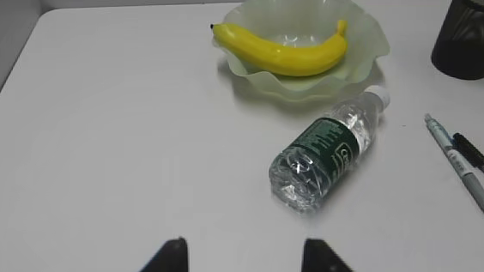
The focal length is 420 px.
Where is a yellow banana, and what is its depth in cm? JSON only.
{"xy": [279, 59], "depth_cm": 52.9}
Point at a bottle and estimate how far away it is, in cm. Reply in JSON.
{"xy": [309, 166], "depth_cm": 39.3}
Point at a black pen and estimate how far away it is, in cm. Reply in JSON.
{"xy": [477, 159], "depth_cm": 45.1}
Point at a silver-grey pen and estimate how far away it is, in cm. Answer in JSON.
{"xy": [463, 169], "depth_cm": 44.3}
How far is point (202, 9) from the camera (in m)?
0.68
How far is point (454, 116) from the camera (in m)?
0.51
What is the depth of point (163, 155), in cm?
47.2
